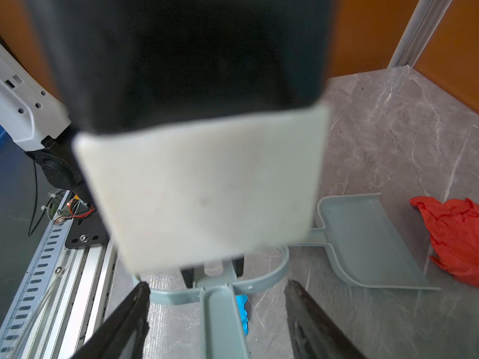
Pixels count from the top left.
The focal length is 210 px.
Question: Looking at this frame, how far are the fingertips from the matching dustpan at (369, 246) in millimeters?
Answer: approximately 293 mm

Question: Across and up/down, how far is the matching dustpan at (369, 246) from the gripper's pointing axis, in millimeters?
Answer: right 216 mm and down 129 mm

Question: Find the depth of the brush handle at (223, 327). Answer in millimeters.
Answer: approximately 96 mm

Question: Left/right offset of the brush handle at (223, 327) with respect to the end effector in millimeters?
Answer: right 4 mm

